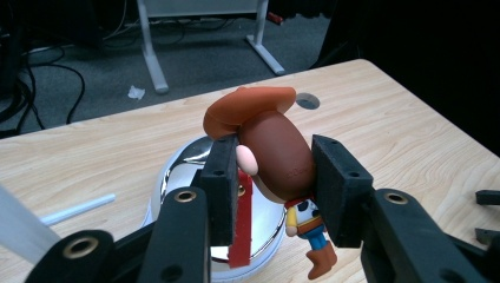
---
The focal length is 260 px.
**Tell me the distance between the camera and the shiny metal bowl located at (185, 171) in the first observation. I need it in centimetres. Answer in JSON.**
{"value_cm": 22.7}

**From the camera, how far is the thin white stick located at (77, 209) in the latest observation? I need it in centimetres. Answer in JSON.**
{"value_cm": 17.8}

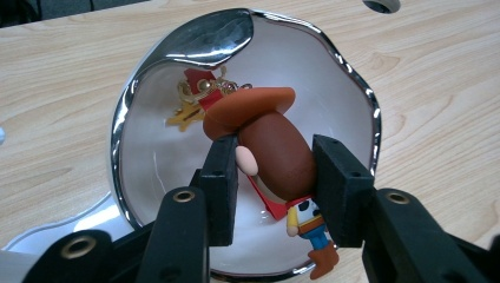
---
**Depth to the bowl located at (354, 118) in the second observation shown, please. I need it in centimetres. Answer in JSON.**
{"value_cm": 14.4}

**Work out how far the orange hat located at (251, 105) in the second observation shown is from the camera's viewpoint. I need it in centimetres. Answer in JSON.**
{"value_cm": 10.3}

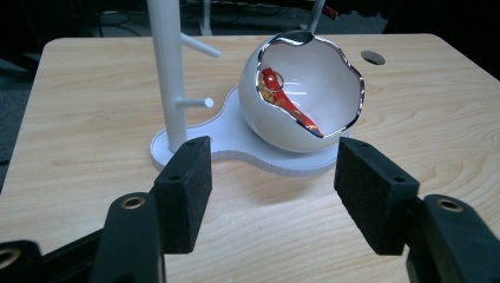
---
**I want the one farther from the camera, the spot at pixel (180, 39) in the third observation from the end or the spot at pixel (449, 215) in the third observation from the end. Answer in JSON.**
{"value": "spot at pixel (180, 39) in the third observation from the end"}

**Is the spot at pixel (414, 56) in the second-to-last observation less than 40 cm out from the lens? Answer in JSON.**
{"value": true}

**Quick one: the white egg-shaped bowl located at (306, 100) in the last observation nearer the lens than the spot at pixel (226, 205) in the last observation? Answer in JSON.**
{"value": false}

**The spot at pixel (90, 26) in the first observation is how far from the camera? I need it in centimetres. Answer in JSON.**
{"value_cm": 126.9}

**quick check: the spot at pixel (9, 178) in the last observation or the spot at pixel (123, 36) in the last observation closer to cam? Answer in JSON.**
{"value": "spot at pixel (9, 178) in the last observation"}

